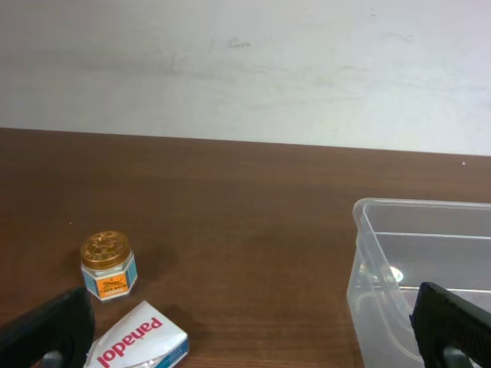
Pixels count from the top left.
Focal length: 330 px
Query: From the jaws, how far left or right is the white Panadol box at x=138, y=337? Reply in plain English.
Result: 8.1 cm left, roughly.
Query: Going 5.8 cm along the direction the fingers point: short of the small gold-lidded jar at x=109, y=267 still? Answer yes or no.
Result: Yes.
Query: Would the hand remain short of the white Panadol box at x=138, y=337 following a 4 cm forward move along its axis? Answer yes or no.
Result: Yes.
Query: In the tool frame, what's the up-or-down component of the offset to the white Panadol box at x=138, y=337 from the tool axis? Reply in plain English.
Result: 12.4 cm down.
Query: can u tell if the small gold-lidded jar at x=109, y=267 is left or right of gripper
Reply in plain English.
Result: Left, that's it.
